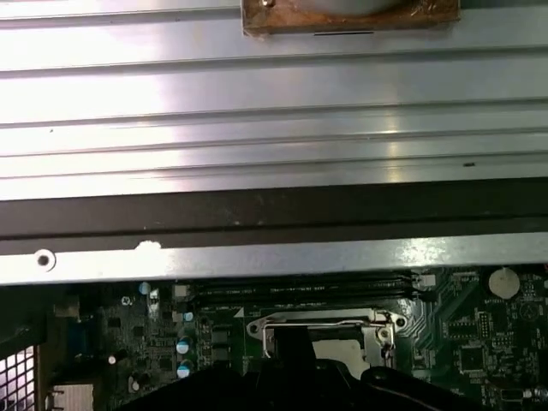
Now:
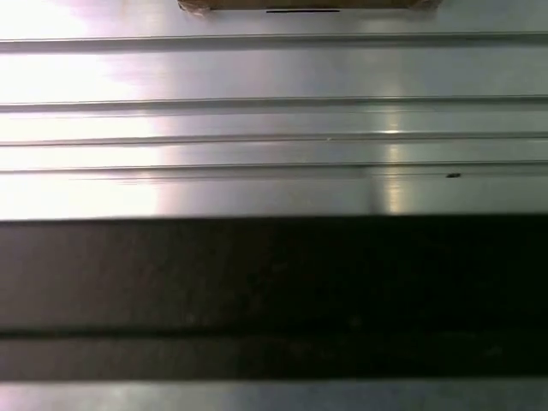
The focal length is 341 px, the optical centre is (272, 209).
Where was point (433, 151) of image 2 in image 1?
[452, 145]
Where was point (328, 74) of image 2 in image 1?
[366, 85]
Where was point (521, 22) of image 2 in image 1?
[521, 38]
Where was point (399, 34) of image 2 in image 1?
[423, 51]
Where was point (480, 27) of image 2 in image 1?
[489, 43]
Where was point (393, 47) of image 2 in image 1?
[418, 61]
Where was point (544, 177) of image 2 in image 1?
[542, 164]
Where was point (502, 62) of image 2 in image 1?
[506, 71]
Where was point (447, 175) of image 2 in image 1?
[464, 165]
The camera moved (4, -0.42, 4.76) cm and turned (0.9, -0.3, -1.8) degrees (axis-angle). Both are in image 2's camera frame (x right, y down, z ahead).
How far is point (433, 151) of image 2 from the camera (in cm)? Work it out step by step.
Match in image 1: (452, 145)
Lens distortion: small
Corrected for the turn = (452, 145) rotated by (-0.9, 0.3, 1.8) degrees = (456, 156)
Shift in x = 456 − 433 = 23 px
Pixels from centre = 456 − 272 = 184 px
Depth = (focal length × move right − pixels from centre × move ahead) ÷ shift = (341 × 4 − 184 × 4.76) ÷ 23 = (1364 − 875.84) ÷ 23 = 488.16 ÷ 23 = 21.2 cm
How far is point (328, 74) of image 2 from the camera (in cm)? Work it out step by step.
Match in image 1: (366, 85)
Lens distortion: small
Corrected for the turn = (366, 85) rotated by (-0.9, 0.3, 1.8) degrees = (371, 94)
Shift in x = 371 − 328 = 43 px
Pixels from centre = 371 − 272 = 99 px
Depth = (focal length × move right − pixels from centre × move ahead) ÷ shift = (341 × 4 − 99 × 4.76) ÷ 43 = (1364 − 471.24) ÷ 43 = 892.76 ÷ 43 = 20.8 cm
